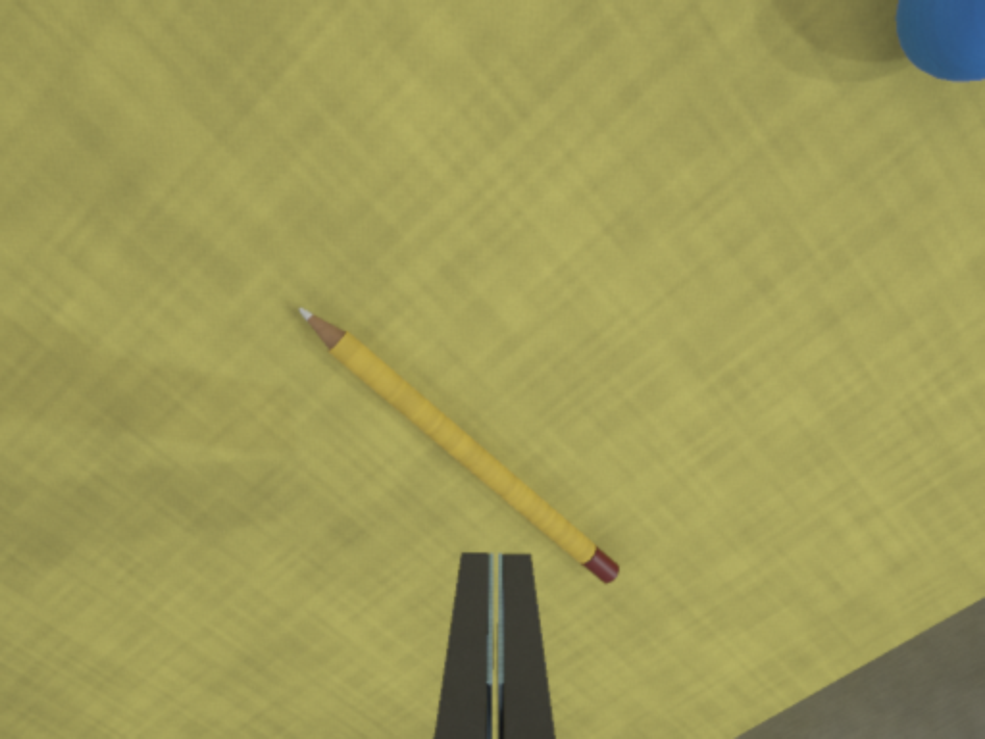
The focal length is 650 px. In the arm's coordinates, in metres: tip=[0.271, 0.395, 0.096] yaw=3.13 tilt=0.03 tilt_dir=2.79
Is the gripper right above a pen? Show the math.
Pen: at (462, 447)
Where the gripper would land: (492, 472)
Offset right in the picture ~ -0.009 m
Offset up in the picture ~ 0.009 m
Picture right, in the arm's axes = (cos(yaw), sin(yaw)) = (cos(3.13), sin(3.13)) = (-1.000, 0.012)
Picture up, in the arm's axes = (-sin(yaw), cos(yaw)) = (-0.012, -1.000)
Move = offset right * picture right + offset up * picture up = -0.009 * (-1.000, 0.012) + 0.009 * (-0.012, -1.000) = (0.009, -0.009) m
Goal = tip + move = (0.271, 0.395) + (0.009, -0.009) = (0.280, 0.386) m
Length of the move = sqrt(0.009**2 + (-0.009)**2) = 0.013 m
Lined up (within 0.02 m)? 0.013 < 0.02, so yes
